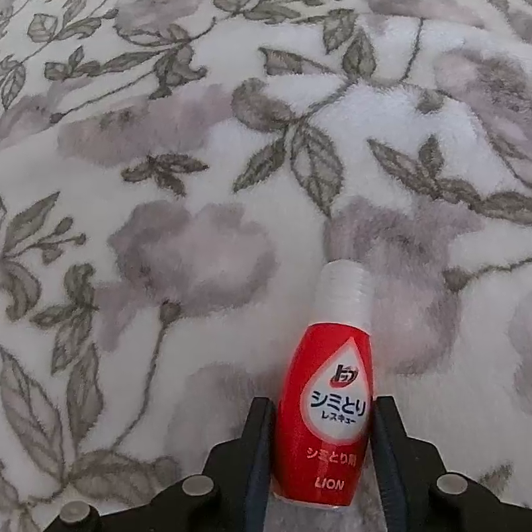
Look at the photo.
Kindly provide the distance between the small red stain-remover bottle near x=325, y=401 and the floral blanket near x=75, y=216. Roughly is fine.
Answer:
approx. 129 mm
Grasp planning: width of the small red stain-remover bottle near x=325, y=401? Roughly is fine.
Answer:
approx. 25 mm
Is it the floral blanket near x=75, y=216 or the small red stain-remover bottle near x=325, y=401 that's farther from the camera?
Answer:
the floral blanket
